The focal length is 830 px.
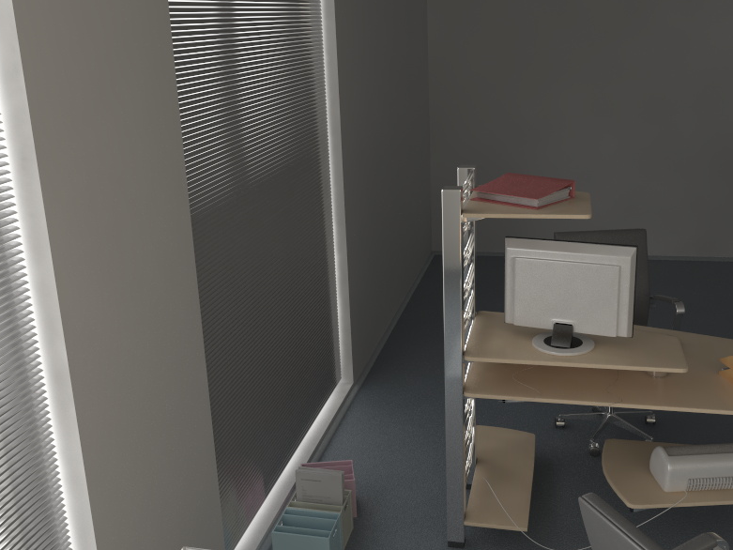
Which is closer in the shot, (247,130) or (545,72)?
(247,130)

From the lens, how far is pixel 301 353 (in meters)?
4.33

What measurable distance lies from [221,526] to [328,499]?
0.61 m

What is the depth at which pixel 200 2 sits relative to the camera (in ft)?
9.91

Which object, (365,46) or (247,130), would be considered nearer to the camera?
(247,130)

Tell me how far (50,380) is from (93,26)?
95 centimetres

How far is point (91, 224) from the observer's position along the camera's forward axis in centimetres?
224

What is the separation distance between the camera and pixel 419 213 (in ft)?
23.8

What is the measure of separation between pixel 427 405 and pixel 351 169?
1.47 meters

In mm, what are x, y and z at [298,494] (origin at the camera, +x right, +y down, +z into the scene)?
(-298, 965, 3671)

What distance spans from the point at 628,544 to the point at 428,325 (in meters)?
4.29

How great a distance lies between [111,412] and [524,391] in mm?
1688

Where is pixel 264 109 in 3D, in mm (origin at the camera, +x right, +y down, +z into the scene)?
(-455, -736, 3681)

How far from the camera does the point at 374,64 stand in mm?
5430

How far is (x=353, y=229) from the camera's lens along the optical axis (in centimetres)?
503

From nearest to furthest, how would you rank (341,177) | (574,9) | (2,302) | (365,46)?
1. (2,302)
2. (341,177)
3. (365,46)
4. (574,9)

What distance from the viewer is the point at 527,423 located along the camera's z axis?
4652 millimetres

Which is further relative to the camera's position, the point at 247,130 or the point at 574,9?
the point at 574,9

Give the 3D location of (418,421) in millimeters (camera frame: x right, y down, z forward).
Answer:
(291, 830, 4724)

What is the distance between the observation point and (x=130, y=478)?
98.0 inches

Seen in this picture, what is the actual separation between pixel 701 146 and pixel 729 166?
29 cm

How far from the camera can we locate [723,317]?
6090 mm

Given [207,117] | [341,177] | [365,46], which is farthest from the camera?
[365,46]
